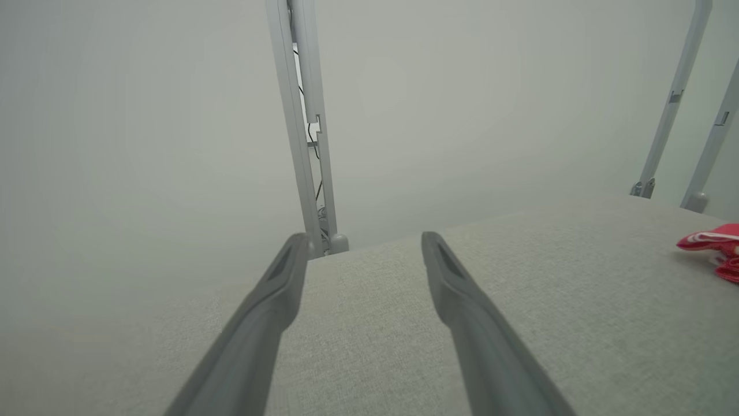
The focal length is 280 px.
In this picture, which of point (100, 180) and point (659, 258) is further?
point (100, 180)

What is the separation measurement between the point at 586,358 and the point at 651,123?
0.991 metres

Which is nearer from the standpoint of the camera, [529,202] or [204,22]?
[204,22]

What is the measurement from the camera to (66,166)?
429mm

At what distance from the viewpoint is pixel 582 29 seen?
616mm

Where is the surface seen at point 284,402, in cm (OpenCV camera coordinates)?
(-5.6, 11.8, 17.9)

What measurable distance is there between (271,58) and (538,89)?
0.590 meters

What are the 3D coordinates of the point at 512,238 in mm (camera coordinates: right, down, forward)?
(185, 23, 363)

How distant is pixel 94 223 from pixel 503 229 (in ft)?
2.210

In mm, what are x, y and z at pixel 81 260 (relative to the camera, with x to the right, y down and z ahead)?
(-528, 72, 489)

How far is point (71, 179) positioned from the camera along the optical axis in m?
0.437

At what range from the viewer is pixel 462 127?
24.96 inches

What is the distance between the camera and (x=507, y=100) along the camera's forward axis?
0.638 m

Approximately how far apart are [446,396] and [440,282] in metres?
0.134

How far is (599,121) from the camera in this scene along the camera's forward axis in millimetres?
739

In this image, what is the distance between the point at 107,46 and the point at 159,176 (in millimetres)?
202

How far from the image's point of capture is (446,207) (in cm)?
71.1

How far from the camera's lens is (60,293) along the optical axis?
499mm

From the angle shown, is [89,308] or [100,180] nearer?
[100,180]

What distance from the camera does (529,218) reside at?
425 millimetres

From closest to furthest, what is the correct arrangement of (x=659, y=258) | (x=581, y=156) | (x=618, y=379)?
(x=618, y=379) < (x=659, y=258) < (x=581, y=156)

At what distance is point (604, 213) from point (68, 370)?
0.665 m

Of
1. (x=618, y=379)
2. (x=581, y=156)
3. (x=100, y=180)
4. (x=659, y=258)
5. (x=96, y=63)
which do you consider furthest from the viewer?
(x=581, y=156)
